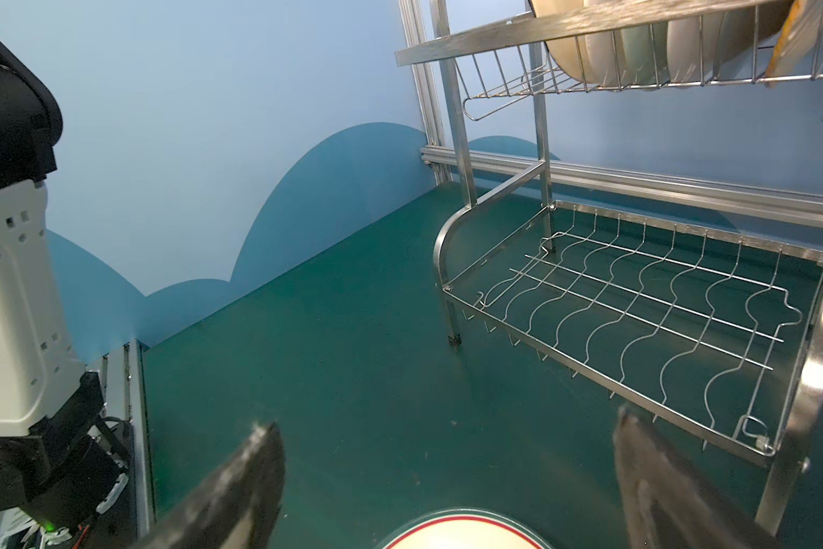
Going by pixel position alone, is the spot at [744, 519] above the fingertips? No
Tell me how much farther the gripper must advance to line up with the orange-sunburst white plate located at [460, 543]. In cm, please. ~9.2 cm
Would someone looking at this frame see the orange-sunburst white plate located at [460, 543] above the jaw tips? No
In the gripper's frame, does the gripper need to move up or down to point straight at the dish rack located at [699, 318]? Down
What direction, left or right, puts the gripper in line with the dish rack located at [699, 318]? Right
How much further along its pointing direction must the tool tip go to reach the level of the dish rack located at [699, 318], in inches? ~10.9 in
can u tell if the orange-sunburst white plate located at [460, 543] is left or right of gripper Right
